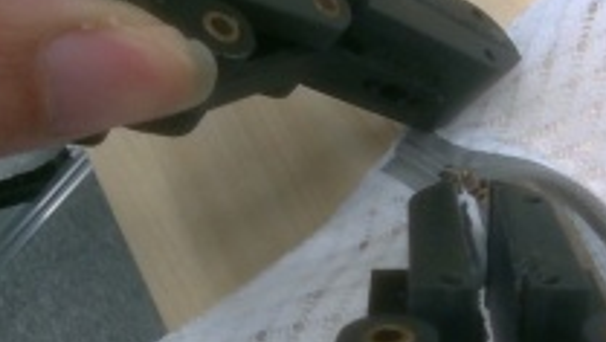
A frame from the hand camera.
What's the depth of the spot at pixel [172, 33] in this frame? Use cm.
7.7 cm
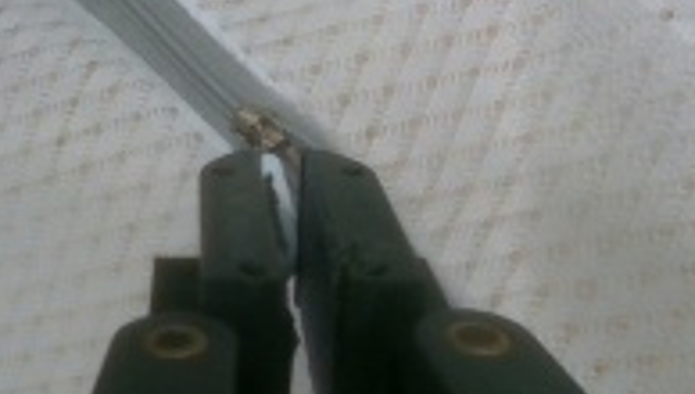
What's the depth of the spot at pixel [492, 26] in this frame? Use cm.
15.1 cm
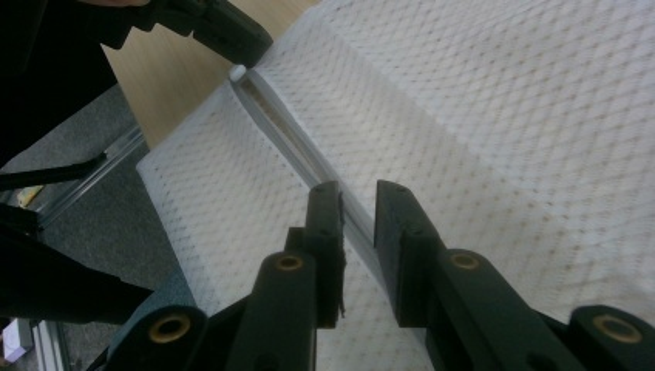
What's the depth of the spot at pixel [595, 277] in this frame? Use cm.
12.4 cm
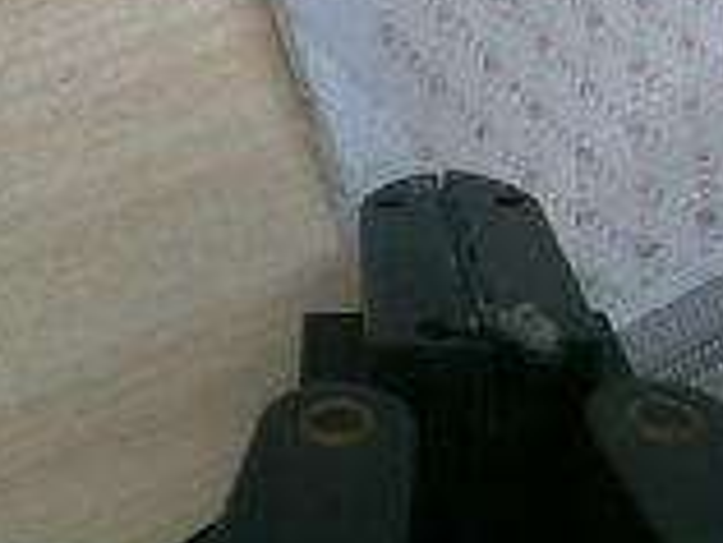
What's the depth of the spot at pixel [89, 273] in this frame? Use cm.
11.0 cm
